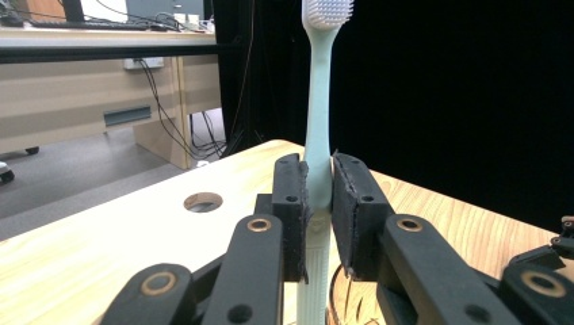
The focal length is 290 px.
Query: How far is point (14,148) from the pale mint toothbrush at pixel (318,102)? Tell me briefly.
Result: Around 56.0 inches, point to point.
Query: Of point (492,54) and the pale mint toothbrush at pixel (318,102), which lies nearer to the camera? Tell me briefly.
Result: The pale mint toothbrush at pixel (318,102), it seems.
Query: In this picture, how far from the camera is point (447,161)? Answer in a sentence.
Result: It's 31.2 inches away.
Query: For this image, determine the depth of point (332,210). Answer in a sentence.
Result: I'd say 4.0 inches.
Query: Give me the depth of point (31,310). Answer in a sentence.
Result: I'd estimate 9.1 inches.
